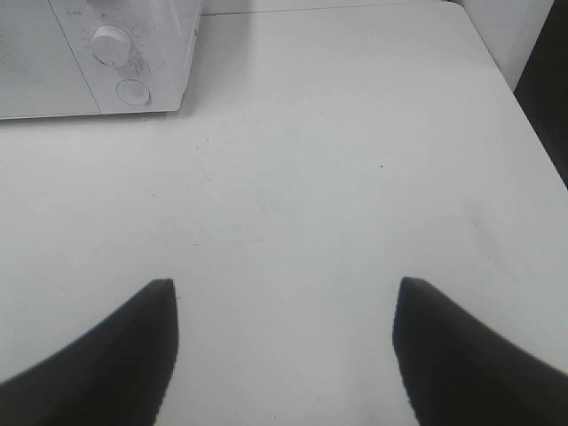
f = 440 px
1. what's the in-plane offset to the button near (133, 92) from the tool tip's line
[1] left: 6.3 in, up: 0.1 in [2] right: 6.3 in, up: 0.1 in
1
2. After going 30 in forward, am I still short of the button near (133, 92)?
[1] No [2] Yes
1
